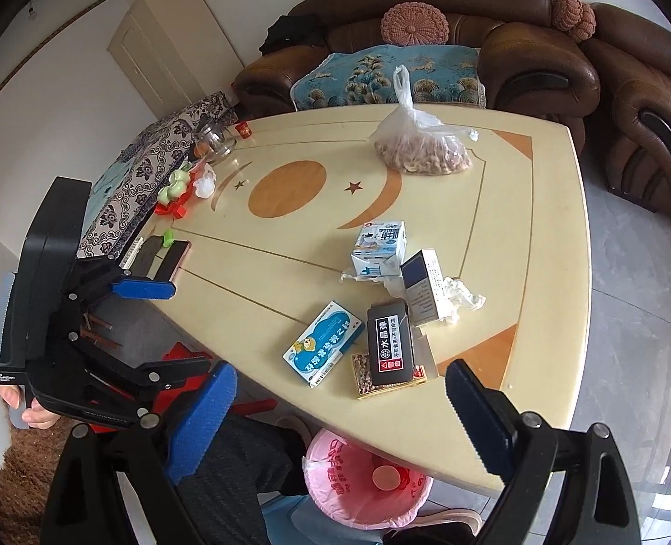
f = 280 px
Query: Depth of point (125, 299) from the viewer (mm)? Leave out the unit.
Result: 1573
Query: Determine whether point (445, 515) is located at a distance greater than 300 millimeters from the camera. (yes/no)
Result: Yes.
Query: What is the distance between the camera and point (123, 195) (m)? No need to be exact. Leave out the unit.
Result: 1.37
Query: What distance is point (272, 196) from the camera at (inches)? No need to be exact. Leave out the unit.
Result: 25
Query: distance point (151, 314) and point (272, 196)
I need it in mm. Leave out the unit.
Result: 1261
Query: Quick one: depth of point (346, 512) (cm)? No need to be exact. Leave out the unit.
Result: 42
